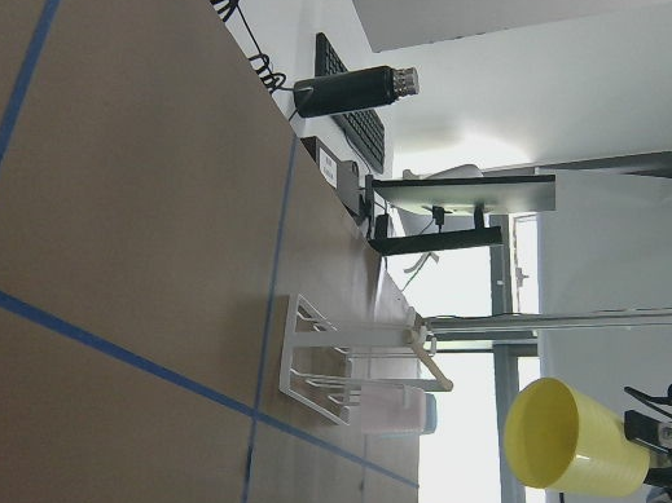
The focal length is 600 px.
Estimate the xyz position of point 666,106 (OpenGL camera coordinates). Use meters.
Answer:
(1.421, 0.624, -2.599)

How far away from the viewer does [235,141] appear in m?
0.706

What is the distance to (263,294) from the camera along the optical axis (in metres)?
0.741

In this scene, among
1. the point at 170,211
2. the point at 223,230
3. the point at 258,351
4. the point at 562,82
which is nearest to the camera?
the point at 170,211

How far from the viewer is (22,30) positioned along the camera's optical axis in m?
0.431

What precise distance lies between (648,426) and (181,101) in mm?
522

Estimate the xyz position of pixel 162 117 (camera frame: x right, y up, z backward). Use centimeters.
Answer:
(-16.5, 12.8, -57.8)

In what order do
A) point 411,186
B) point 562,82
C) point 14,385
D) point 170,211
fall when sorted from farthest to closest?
point 562,82, point 411,186, point 170,211, point 14,385

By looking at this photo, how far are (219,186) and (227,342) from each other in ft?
0.560

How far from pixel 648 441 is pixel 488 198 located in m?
0.731

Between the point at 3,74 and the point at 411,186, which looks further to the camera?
the point at 411,186

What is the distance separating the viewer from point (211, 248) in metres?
0.640

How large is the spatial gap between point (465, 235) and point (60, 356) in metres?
0.987

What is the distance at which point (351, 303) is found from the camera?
1.040 meters

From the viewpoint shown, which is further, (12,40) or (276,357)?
(276,357)

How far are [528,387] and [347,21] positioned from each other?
1198mm

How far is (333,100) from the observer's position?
1121 millimetres

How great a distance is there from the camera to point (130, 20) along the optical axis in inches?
21.39

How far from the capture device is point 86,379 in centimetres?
46.1

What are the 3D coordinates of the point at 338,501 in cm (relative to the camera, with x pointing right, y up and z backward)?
(0.4, -38.3, -91.0)

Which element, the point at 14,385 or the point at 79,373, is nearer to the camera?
the point at 14,385

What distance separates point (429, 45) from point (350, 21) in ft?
3.210

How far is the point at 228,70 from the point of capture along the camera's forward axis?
2.314 feet
